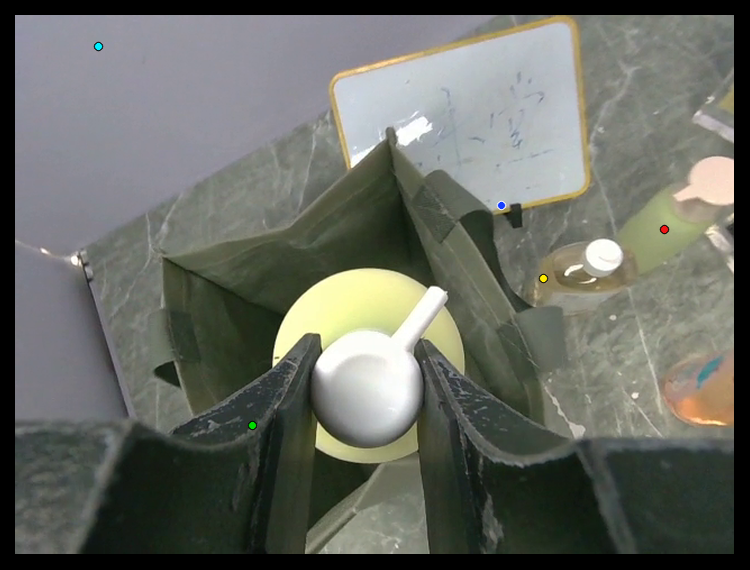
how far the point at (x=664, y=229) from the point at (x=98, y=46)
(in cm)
Approx. 61.2 centimeters.
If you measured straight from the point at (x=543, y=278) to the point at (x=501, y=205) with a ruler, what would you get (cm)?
Approx. 16.3 centimeters.
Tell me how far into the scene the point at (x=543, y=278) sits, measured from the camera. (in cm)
Approx. 44.3 centimeters.
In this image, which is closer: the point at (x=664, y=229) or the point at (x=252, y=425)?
The point at (x=252, y=425).
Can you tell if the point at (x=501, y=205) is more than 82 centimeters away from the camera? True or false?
False.
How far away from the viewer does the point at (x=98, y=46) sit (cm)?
Approx. 45.5 centimeters.
